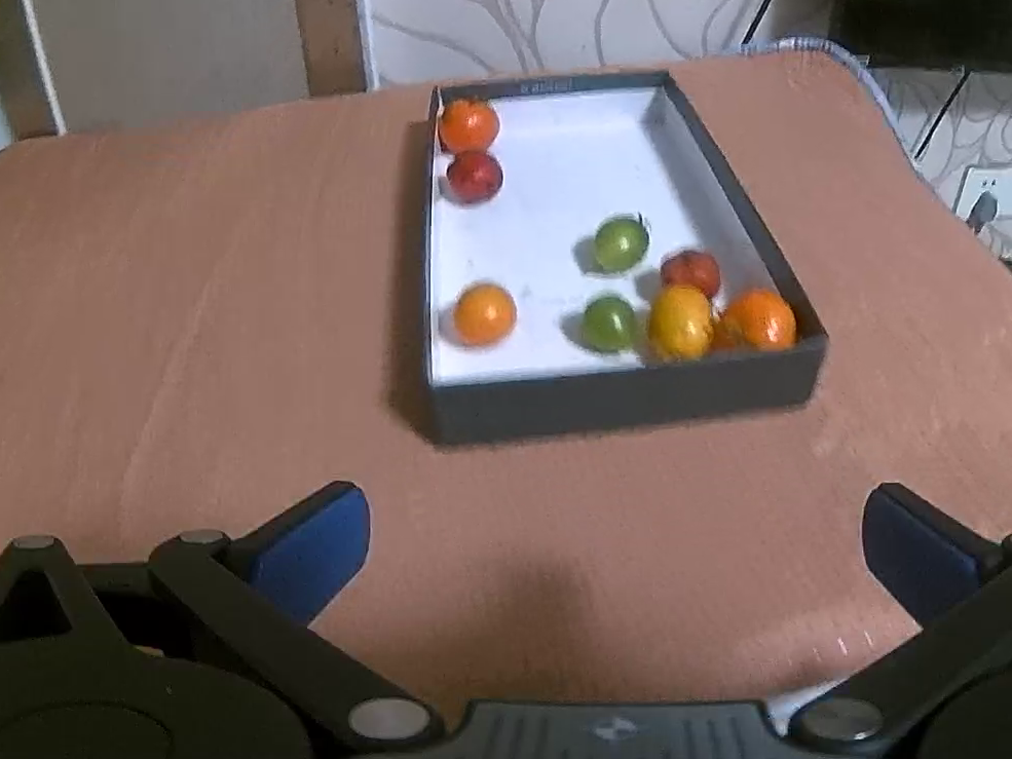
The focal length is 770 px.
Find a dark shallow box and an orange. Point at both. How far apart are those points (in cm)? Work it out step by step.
Dark shallow box: at (588, 147), depth ≈ 53.2 cm
Orange: at (485, 313), depth ≈ 35.7 cm
Difference in the image plane ≈ 12.4 cm
Depth difference = 53.2 - 35.7 = 17.5 cm
Distance = √(difference in the image plane² + depth difference²) = √(12.4² + 17.5²) = 21.4 cm
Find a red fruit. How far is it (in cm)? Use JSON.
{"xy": [474, 175], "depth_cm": 45.7}
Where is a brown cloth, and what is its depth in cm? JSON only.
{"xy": [137, 337], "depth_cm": 36.7}
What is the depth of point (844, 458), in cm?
32.1
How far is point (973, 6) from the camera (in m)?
0.711
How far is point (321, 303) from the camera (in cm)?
39.5
